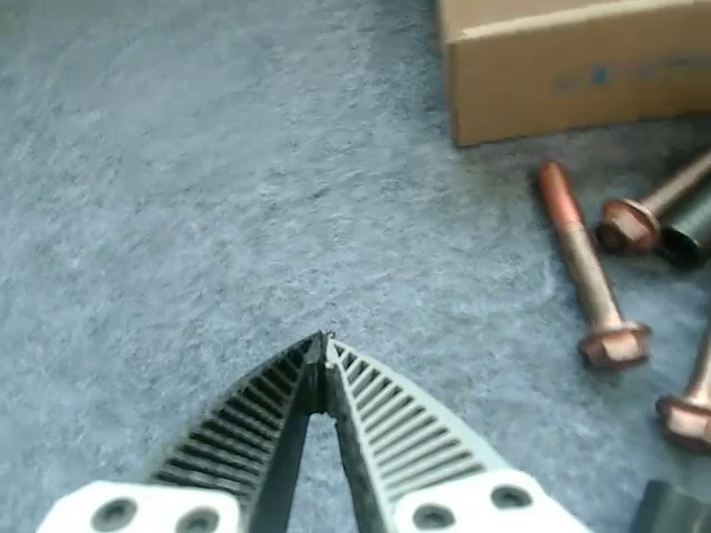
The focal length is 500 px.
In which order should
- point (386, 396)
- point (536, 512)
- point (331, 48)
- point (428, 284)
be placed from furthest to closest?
point (331, 48), point (428, 284), point (386, 396), point (536, 512)

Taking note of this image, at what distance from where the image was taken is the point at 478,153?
182 mm

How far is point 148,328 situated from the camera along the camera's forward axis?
18.7 cm

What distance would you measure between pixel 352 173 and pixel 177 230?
0.07 m

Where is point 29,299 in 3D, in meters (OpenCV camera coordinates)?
(-0.133, 0.014, 0.205)

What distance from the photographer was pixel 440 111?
19.3 centimetres

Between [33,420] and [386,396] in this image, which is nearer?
[386,396]

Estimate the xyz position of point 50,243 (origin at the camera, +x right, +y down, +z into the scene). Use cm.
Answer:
(-13.0, -0.9, 21.4)

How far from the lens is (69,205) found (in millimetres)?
220

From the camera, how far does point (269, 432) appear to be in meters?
0.09

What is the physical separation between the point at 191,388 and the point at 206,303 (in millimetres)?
30

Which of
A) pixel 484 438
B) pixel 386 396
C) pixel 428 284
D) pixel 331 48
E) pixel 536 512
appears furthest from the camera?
pixel 331 48

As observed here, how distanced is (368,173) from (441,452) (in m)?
0.12

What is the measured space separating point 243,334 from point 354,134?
0.288 ft

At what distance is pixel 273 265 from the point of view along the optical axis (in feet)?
0.60

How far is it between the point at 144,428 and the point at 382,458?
4.61 inches

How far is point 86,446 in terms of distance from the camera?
0.573 feet

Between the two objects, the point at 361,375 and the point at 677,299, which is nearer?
the point at 361,375

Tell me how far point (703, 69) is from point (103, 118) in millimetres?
241

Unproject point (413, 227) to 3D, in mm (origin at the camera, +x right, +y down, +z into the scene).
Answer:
(20, -13, 177)

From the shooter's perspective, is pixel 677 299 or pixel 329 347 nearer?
pixel 329 347

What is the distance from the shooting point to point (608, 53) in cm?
15.3

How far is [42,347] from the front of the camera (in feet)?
0.64
